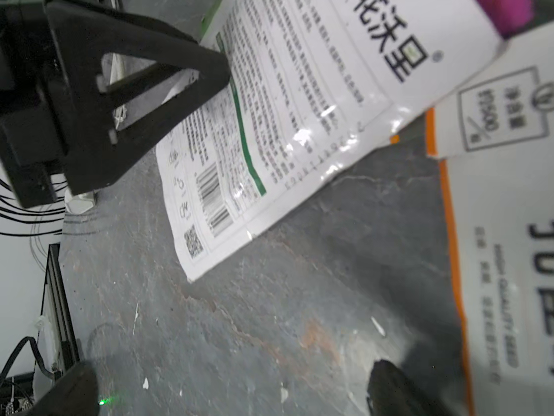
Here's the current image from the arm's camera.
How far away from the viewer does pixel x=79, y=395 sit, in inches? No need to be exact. Approximately 3 inches.
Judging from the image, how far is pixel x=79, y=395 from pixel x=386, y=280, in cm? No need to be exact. Approximately 9 centimeters.
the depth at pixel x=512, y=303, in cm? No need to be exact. Approximately 9 centimeters.
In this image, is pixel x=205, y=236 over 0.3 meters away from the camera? No.
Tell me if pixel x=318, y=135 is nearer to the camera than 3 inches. No.
